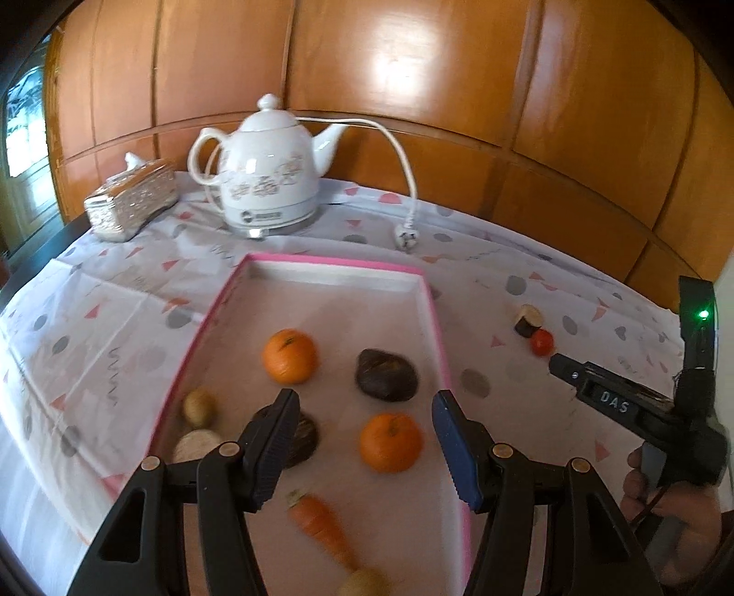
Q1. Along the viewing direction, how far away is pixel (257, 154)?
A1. 0.290 meters

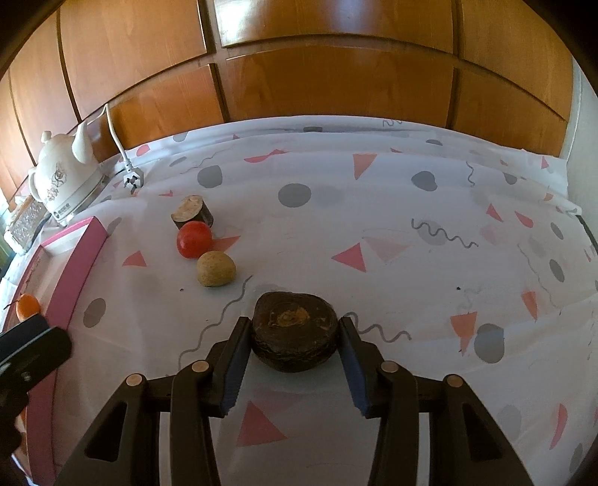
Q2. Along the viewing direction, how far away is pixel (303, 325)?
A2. 0.104 meters

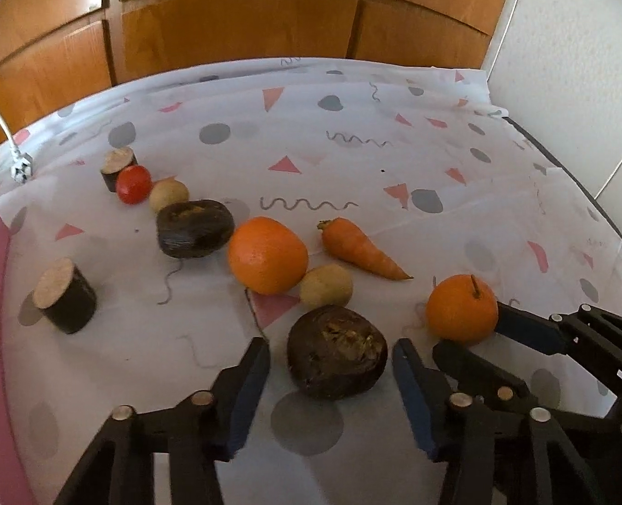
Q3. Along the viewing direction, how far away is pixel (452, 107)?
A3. 0.364 meters

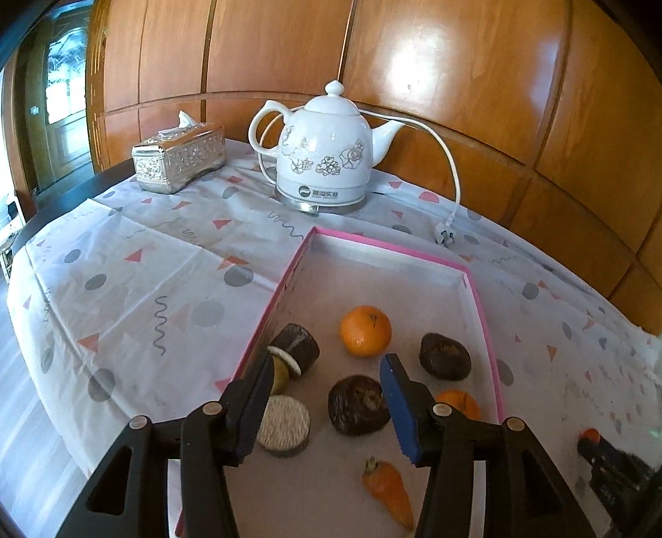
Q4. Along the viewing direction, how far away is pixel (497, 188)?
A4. 0.404 meters

